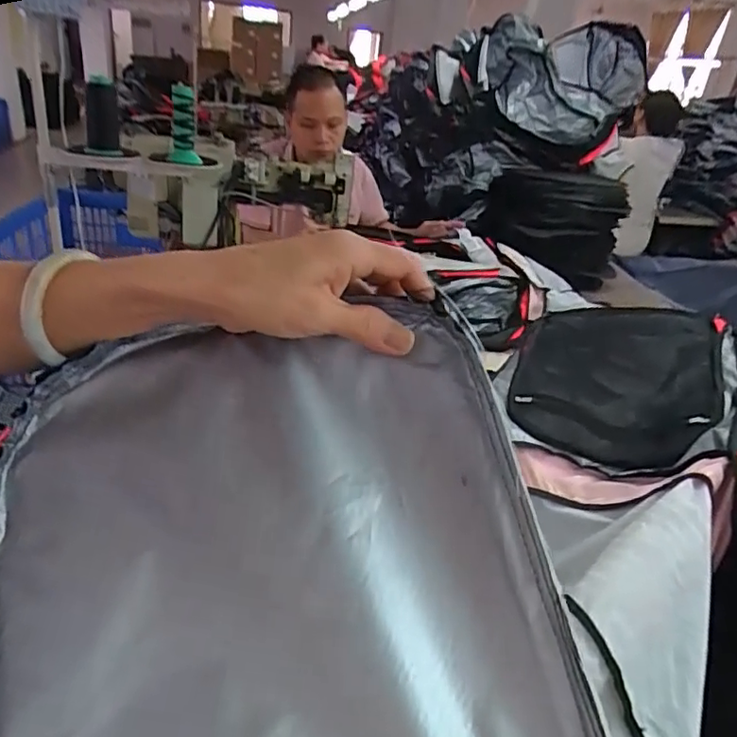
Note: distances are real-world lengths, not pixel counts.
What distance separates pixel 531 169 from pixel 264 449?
1683 millimetres

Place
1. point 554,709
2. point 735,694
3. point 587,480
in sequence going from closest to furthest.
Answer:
point 554,709
point 735,694
point 587,480

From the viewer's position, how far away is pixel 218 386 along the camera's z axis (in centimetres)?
32.2

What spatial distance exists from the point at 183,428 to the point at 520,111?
1.85m

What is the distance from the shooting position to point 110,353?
0.34 metres

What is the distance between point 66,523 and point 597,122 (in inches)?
77.29

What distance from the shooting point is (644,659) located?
1.780ft

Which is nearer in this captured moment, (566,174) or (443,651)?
(443,651)

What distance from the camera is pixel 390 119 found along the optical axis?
88.79 inches

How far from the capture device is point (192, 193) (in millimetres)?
1261

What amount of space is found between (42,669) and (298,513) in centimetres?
14.4

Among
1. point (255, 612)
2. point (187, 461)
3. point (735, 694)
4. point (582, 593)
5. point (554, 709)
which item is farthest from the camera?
point (735, 694)

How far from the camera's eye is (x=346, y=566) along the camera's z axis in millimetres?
286

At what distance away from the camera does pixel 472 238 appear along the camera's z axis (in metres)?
1.63

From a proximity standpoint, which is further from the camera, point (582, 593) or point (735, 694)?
point (735, 694)

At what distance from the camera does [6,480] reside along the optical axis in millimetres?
317

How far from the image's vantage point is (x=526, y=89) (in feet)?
5.96

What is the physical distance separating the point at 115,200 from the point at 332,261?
3.736 feet

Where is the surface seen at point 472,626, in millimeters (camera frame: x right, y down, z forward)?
(49, 122, 272)

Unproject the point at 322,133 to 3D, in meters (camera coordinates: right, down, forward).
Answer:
(-0.116, -0.595, 1.456)

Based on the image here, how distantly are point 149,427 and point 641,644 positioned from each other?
1.636ft

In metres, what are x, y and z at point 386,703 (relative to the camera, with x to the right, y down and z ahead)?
(0.008, 0.154, 0.264)

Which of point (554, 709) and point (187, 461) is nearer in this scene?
point (554, 709)
